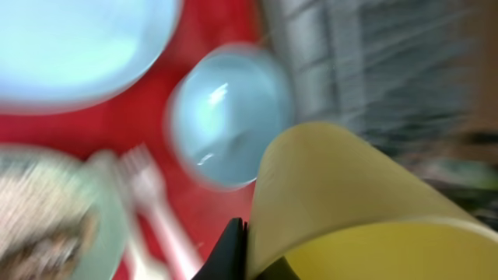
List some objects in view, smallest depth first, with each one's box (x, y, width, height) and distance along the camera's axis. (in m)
1. light blue plate: [0, 0, 183, 114]; 0.169 m
2. plate of food: [0, 145, 127, 135]; 0.174 m
3. light blue plate: [0, 145, 128, 135]; 0.181 m
4. white fork: [88, 151, 83, 129]; 0.222 m
5. white fork: [121, 145, 81, 135]; 0.222 m
6. light blue bowl: [170, 44, 123, 146]; 0.266 m

